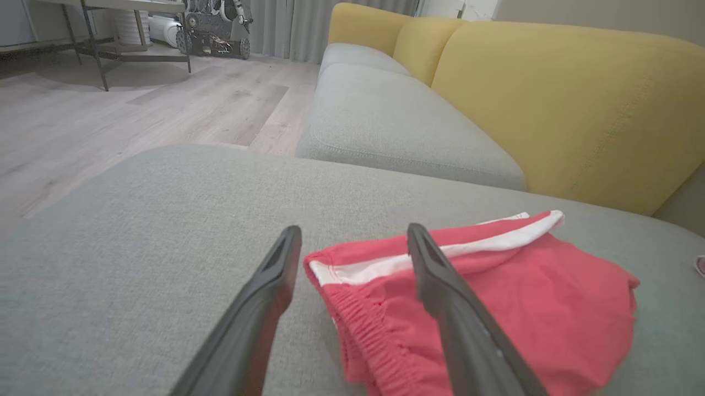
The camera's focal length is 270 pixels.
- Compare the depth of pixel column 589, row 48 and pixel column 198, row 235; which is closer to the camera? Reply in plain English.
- The closer one is pixel column 198, row 235.
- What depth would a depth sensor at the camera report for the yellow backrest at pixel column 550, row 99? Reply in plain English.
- The camera is 66 centimetres from the yellow backrest at pixel column 550, row 99.
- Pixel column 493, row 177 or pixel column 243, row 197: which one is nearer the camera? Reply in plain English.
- Pretty sure it's pixel column 243, row 197.
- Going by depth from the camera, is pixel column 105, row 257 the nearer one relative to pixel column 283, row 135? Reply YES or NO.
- YES
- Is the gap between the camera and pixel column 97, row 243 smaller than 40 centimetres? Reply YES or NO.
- YES
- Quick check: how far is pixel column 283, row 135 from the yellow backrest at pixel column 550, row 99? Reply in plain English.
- approx 114 centimetres
